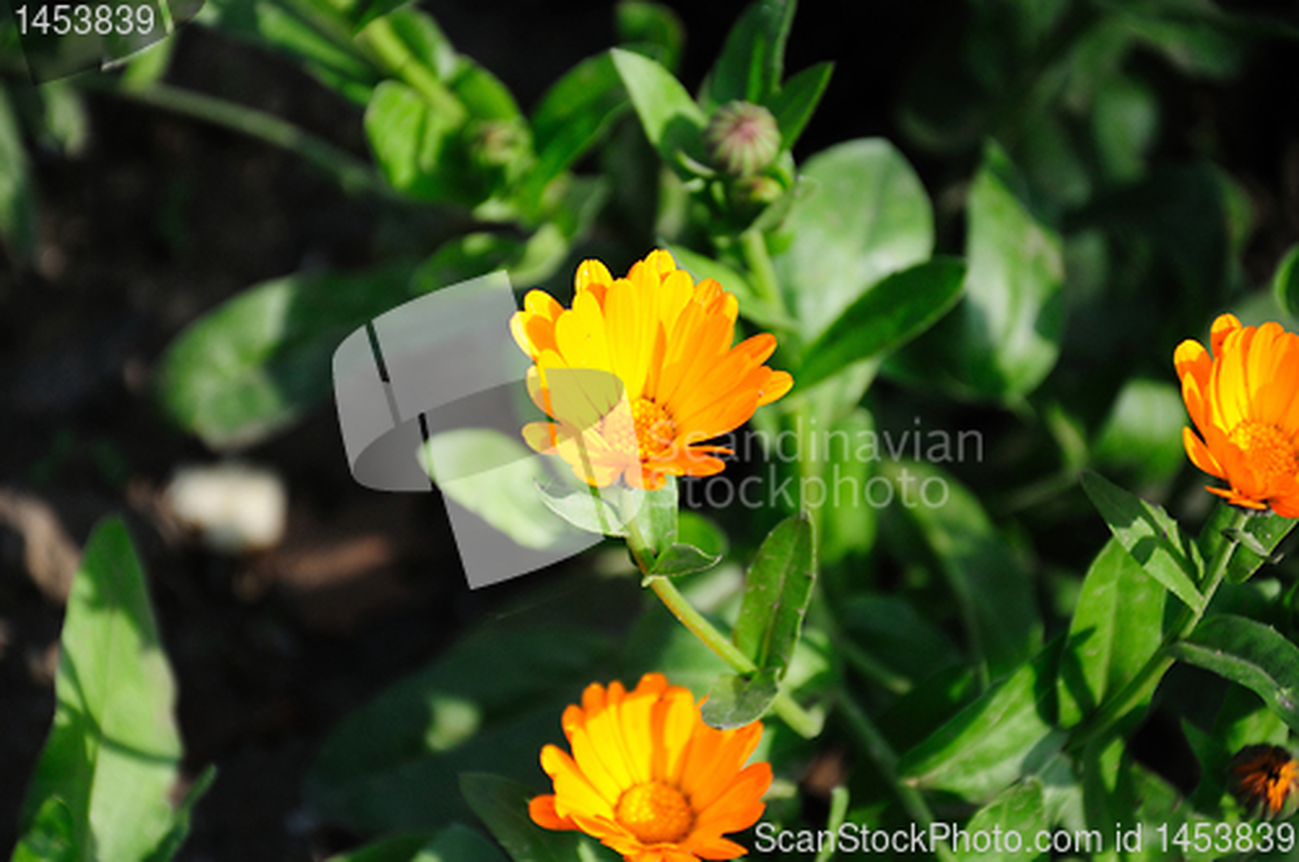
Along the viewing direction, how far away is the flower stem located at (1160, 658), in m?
0.280

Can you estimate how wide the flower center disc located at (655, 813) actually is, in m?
0.013

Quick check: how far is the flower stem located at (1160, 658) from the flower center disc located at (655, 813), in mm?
92

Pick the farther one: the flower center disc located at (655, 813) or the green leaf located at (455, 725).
green leaf

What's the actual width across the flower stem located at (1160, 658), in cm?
0.4

